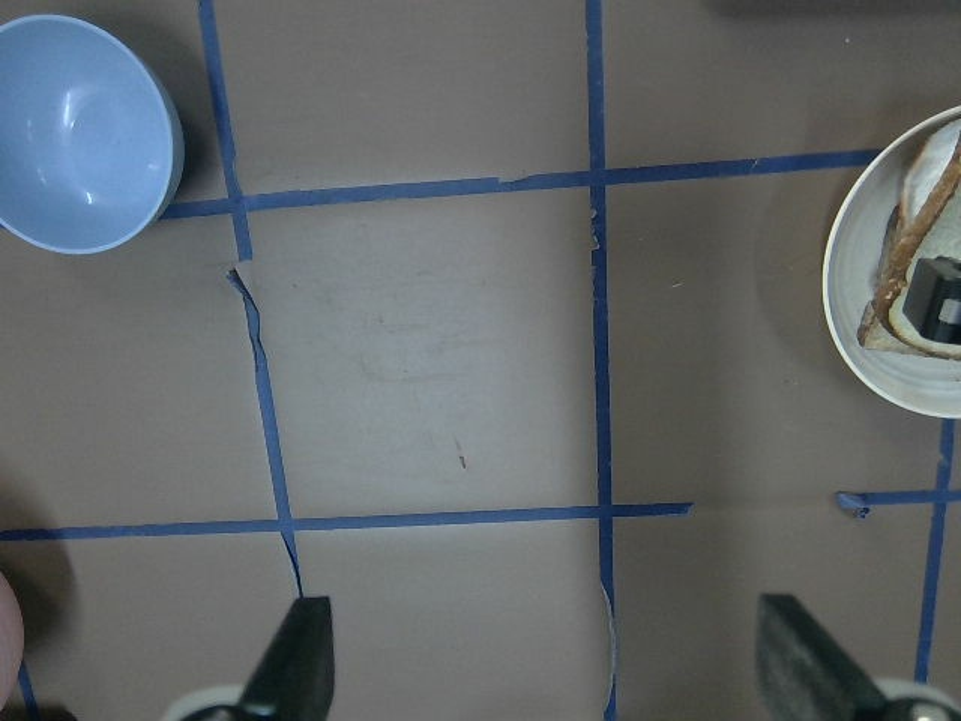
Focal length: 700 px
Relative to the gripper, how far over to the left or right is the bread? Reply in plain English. Looks like 24.3 centimetres right.
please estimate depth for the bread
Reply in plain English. About 40.5 centimetres.
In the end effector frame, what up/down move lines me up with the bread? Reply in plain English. About 11.3 centimetres up.
